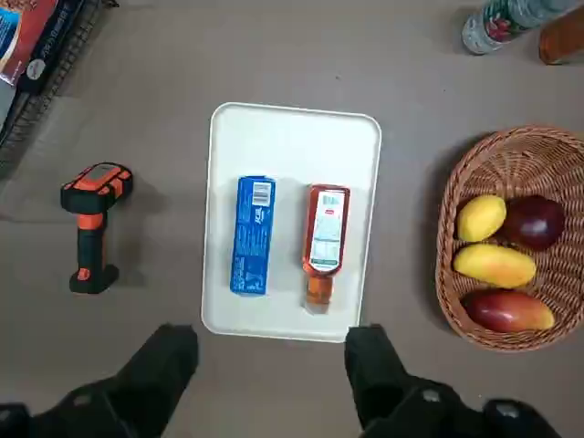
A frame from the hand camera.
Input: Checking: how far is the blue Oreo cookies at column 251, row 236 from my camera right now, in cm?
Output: 52.1 cm
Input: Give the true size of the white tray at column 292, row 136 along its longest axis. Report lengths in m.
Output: 0.384 m
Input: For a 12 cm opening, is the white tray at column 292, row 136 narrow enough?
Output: no
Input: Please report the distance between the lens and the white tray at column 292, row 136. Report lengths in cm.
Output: 55.4 cm
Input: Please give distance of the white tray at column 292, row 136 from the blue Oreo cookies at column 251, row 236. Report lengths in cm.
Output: 17.0 cm
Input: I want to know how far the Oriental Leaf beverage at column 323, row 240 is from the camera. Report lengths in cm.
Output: 51.9 cm
